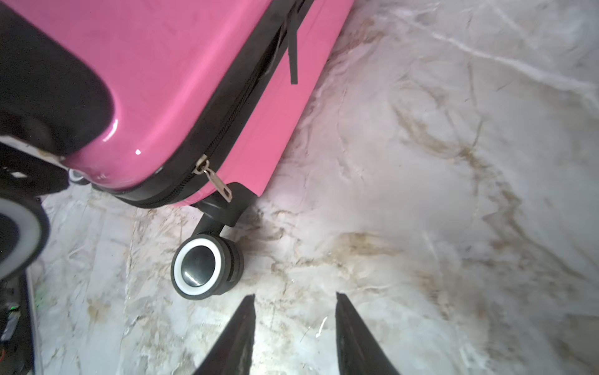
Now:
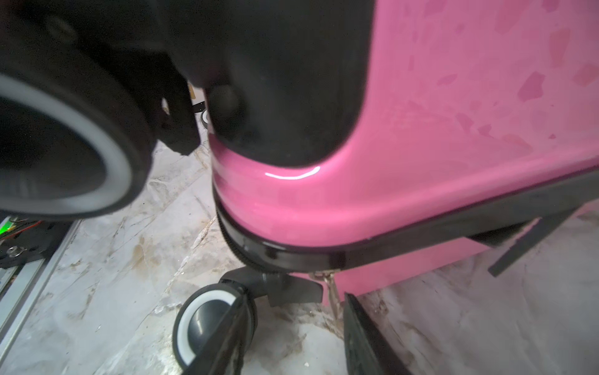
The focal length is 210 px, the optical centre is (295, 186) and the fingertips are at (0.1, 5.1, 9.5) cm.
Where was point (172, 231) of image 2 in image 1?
[107, 278]
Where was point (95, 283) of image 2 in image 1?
[76, 352]
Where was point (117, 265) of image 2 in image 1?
[83, 330]
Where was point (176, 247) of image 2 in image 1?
[116, 286]
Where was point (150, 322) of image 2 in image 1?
[125, 342]
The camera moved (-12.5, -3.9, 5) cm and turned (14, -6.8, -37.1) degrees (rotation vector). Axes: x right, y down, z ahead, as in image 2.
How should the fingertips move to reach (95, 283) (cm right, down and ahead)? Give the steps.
Match in image 1: (76, 352)
Lens distortion: small, but non-square pixels can throw off triangulation
Depth ≈ 23.4 cm
Right of the camera ≈ -22.3 cm
Down from the camera ≈ 10.2 cm
Offset = (right, down, depth) − fingertips = (-22.3, 10.2, 23.4) − (0.1, 5.1, 9.5) = (-22.4, 5.1, 13.9) cm
Would closing now pinch that exact spot? no
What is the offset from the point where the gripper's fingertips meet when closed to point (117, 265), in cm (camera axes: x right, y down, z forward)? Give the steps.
Match in image 1: (83, 330)
Lens distortion: small, but non-square pixels can throw off triangulation
Depth ≈ 24.8 cm
Right of the camera ≈ -21.0 cm
Down from the camera ≈ 8.8 cm
Offset = (right, down, depth) − fingertips = (-21.0, 8.8, 24.8) − (0.1, 5.1, 9.5) = (-21.1, 3.7, 15.3) cm
Would closing now pinch that exact spot? no
